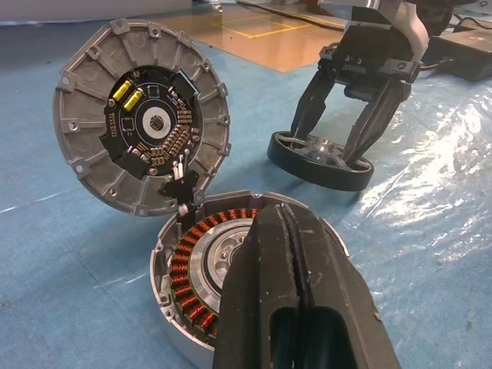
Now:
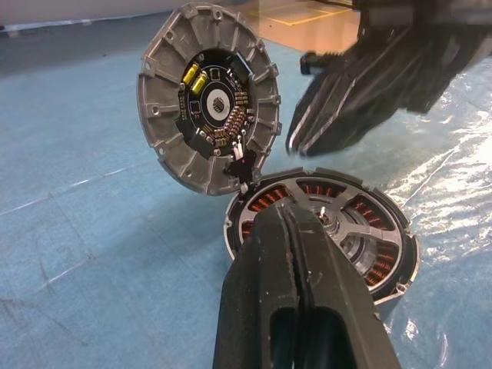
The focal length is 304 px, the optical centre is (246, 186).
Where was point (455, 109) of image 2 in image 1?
[406, 128]
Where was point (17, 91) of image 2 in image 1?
out of view
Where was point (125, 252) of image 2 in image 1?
[49, 296]
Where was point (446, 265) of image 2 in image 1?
[395, 296]
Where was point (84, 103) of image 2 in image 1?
[20, 116]
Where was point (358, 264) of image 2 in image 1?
hidden
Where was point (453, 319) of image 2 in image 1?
[400, 356]
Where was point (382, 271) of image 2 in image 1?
hidden
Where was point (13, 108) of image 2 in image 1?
out of view
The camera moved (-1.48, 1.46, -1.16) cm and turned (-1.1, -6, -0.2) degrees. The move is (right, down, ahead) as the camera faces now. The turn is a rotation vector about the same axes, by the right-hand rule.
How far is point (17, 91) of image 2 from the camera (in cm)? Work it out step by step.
Same point in image 1: out of view, so can't triangulate
Estimated depth ≈ 34.2 cm
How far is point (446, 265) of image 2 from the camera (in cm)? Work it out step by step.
Same point in image 1: (395, 296)
Lens distortion: small
Without the rotation = (395, 296) rotated by (1.1, 6, 0.2) degrees = (435, 296)
Disparity in y = 296 − 265 = 31 px
Pixels from centre = 296 − 186 = 110 px
Depth = (focal length × move down − pixels from centre × move ahead) / disparity = (304 × 1.46 − 110 × (-1.16)) / 31 = (443.84 − (-127.6)) / 31 = 571.44 / 31 = 18.4 cm
